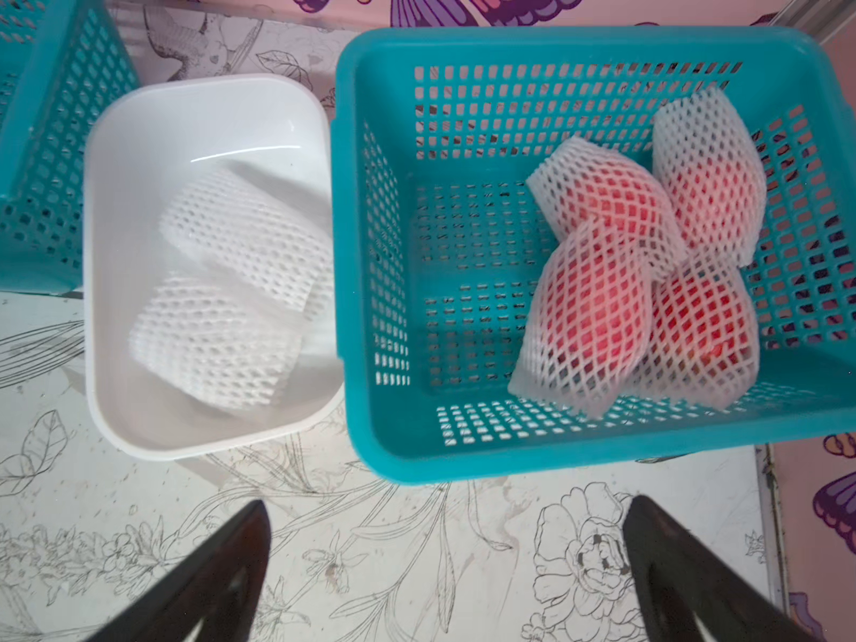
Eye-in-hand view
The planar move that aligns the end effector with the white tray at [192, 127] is 208 millimetres to the left and 84 millimetres up.
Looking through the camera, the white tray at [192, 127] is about 292 millimetres away.
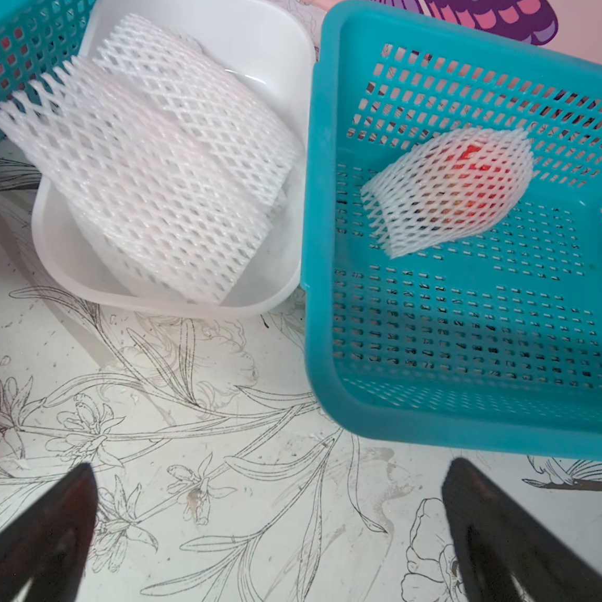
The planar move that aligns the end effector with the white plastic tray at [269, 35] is 4 millimetres to the left and 129 millimetres up.
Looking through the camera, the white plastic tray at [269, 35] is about 295 millimetres away.
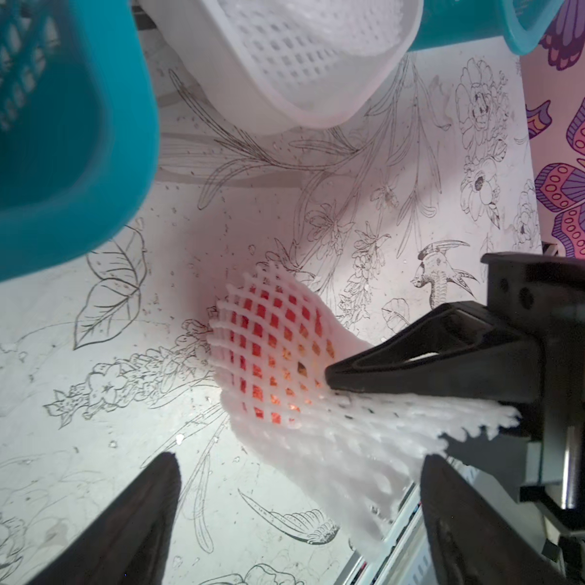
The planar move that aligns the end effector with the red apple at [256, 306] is 25 millimetres to the left and 1 millimetre up.
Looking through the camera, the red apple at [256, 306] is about 174 millimetres away.
